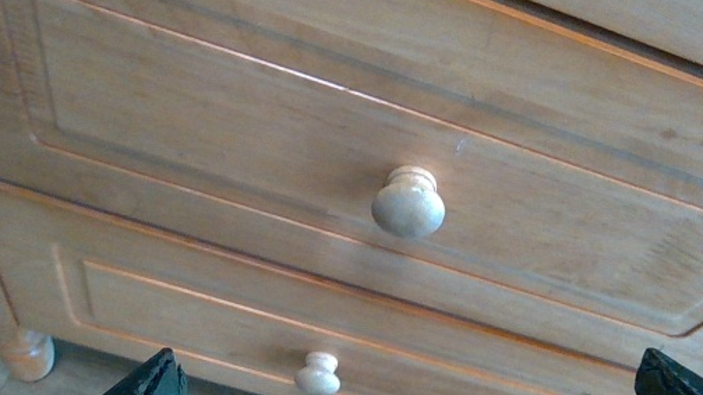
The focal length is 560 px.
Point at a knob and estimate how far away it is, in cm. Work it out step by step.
Location: (409, 207)
Edges: (393, 234), (430, 175)
Size in the image = √((430 - 393)² + (234 - 175)²) = 70 px
Real size ≈ 2.5 cm
Depth = focal length · real size / size in the image = 560 · 2.5 / 70 = 20.0 cm
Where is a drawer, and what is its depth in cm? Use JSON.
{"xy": [102, 281], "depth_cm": 28.9}
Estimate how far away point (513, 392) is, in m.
0.310
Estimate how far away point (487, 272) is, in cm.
23.5
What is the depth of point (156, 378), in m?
0.088
